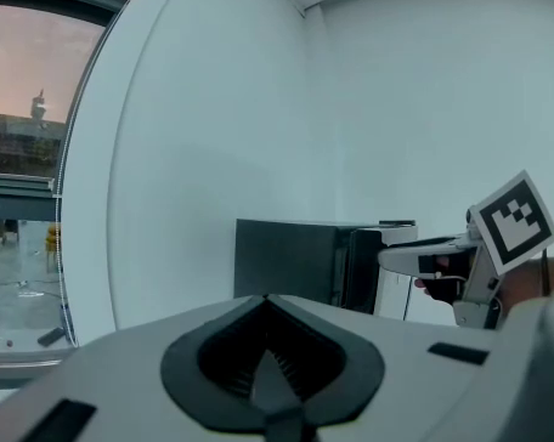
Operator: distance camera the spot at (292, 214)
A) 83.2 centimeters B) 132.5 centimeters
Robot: A
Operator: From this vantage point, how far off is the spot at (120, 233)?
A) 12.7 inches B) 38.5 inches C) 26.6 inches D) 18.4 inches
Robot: A
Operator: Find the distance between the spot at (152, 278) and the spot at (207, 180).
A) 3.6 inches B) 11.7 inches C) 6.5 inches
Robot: B
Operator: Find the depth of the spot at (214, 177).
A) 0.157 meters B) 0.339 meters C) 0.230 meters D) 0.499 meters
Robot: D
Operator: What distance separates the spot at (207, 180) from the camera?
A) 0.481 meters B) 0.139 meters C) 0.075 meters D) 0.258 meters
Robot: A
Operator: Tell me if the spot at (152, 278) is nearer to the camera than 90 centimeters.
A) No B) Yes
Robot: B
